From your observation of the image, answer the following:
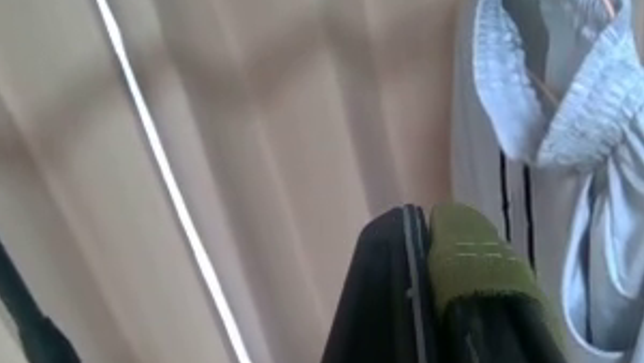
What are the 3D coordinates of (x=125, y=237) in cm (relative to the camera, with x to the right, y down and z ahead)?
(-21.1, 6.2, 78.3)

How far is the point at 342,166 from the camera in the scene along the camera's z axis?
80.4cm

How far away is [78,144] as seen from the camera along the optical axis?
71.8 cm

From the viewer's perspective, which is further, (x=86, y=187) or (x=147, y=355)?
(x=147, y=355)

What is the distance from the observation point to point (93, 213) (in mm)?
768

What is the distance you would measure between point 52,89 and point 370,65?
0.318 metres

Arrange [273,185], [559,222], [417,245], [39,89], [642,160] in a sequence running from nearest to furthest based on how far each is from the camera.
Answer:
[417,245], [642,160], [559,222], [39,89], [273,185]

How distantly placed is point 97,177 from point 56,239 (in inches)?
3.92

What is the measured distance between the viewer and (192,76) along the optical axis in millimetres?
696

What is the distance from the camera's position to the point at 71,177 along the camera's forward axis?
744mm

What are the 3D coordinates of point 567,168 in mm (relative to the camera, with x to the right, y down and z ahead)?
(155, -8, 430)

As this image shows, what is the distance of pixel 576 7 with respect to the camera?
1.564 feet

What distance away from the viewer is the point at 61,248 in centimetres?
78.8

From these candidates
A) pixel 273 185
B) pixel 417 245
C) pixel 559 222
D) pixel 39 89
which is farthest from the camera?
pixel 273 185

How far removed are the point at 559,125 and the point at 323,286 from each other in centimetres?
56.4

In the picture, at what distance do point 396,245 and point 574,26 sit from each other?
1.381ft

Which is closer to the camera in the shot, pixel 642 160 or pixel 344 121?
pixel 642 160

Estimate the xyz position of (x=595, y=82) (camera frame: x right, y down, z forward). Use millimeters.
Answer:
(156, -56, 391)

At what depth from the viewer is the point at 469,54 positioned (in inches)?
22.39

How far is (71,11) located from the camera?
25.12 inches

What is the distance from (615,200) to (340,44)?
391mm

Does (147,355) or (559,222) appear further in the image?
(147,355)

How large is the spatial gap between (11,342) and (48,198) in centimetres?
16.1
